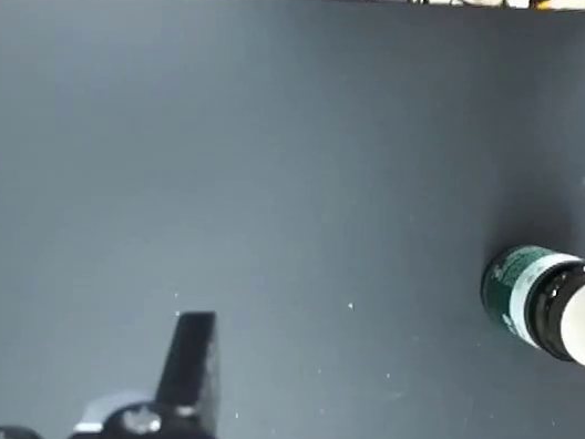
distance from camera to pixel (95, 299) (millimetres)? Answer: It's 547 millimetres away.
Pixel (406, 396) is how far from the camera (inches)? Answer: Maybe 23.1 inches.
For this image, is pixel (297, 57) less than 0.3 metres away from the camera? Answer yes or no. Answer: no
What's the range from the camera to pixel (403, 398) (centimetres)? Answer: It's roughly 58.7 centimetres from the lens.
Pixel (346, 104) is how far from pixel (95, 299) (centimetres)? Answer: The distance is about 21.5 centimetres.
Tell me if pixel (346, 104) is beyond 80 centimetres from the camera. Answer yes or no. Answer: no
